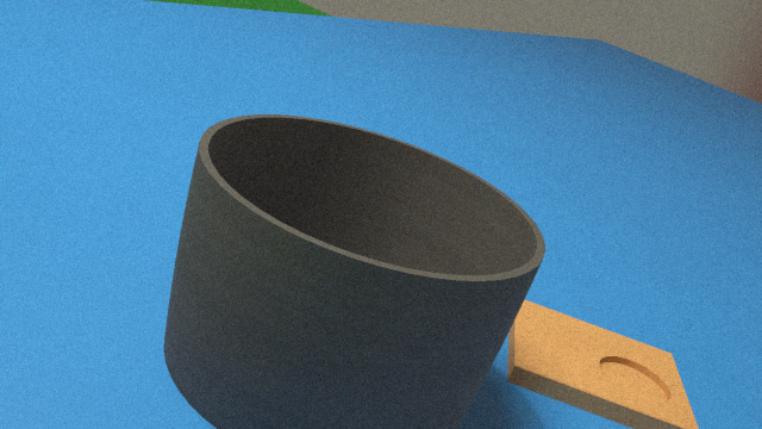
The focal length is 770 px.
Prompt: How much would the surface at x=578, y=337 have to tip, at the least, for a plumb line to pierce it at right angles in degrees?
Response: 0

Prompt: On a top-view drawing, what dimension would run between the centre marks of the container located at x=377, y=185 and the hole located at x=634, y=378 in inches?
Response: 6.1

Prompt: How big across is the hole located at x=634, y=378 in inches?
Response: 1.4

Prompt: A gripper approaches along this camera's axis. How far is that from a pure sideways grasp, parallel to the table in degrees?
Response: 22

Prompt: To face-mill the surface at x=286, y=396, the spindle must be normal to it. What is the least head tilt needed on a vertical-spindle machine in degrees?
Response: 86

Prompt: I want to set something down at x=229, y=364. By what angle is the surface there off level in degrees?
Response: 86

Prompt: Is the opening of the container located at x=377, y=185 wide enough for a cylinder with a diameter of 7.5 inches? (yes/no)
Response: no

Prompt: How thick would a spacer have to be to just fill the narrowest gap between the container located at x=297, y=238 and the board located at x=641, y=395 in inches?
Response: 1.1

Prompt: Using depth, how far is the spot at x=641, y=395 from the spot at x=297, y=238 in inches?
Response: 8.4

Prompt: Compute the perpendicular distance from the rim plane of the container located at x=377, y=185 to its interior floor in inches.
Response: 3.1

